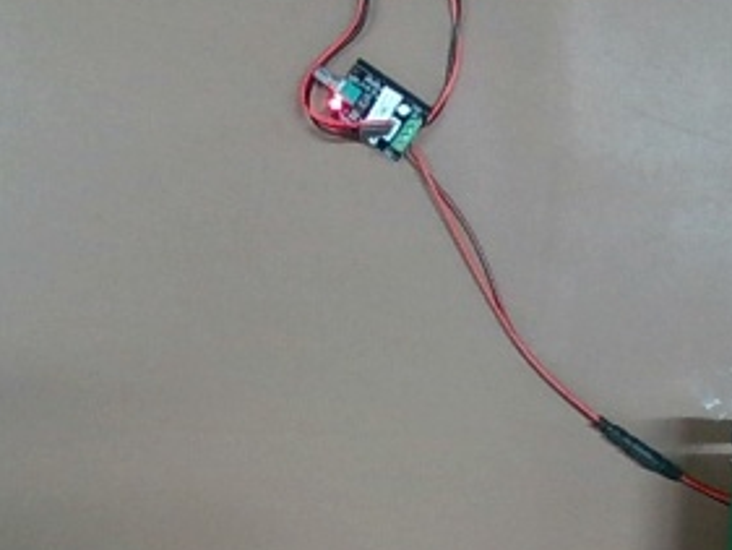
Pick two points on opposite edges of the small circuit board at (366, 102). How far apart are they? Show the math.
True size ≈ 5.2 cm
Opposite edges: (334, 81), (415, 135)
Size in the image = √((415 - 334)² + (135 - 81)²) = 97 px
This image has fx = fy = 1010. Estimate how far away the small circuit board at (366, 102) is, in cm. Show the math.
Distance from the camera = focal length · true size / size in the image = 1010 · 5.2 / 97 = 54.1 cm
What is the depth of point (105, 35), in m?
0.552
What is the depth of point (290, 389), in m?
0.585
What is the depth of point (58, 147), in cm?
56.0
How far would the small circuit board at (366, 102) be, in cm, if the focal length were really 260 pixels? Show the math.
Distance from the camera = focal length · true size / size in the image = 260 · 5.2 / 97 = 13.9 cm
